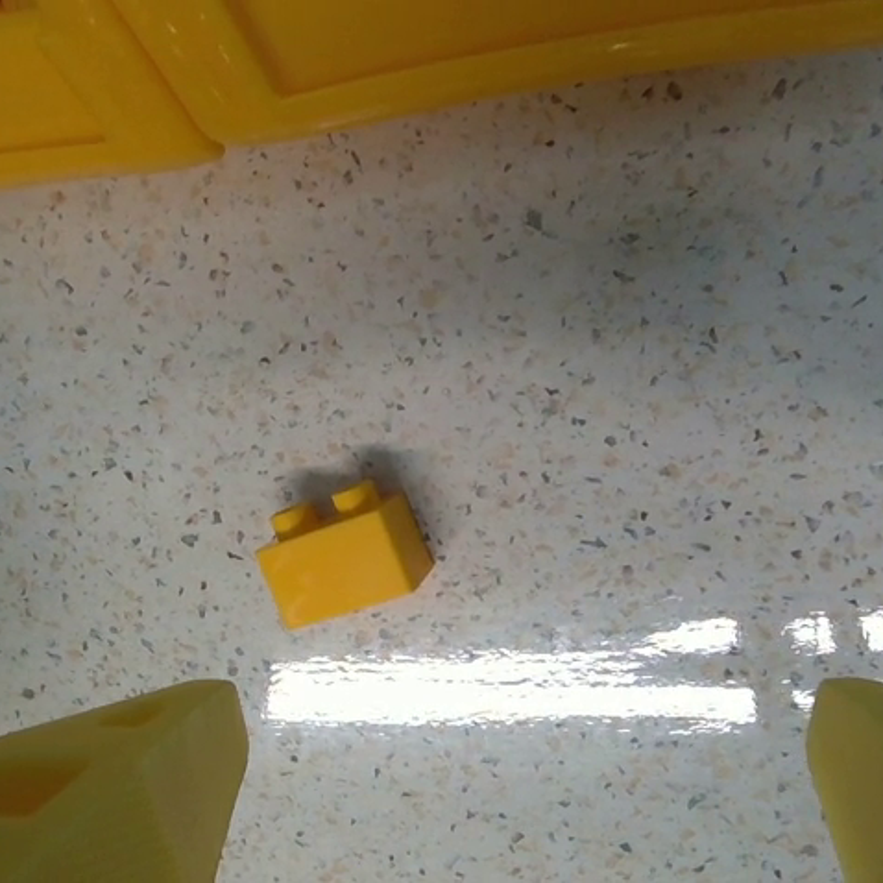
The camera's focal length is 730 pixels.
The off-center distance of the loose yellow brick from the gripper centerline is 3.7 centimetres to the left.
The off-center distance of the yellow trays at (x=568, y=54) from the gripper centerline is 0.6 centimetres to the right.
The up/down offset of the yellow trays from the tool axis, in the end effector's frame, is 7.7 centimetres up.
Measured along the approach axis, the fingertips are short of the loose yellow brick by 5.7 centimetres.
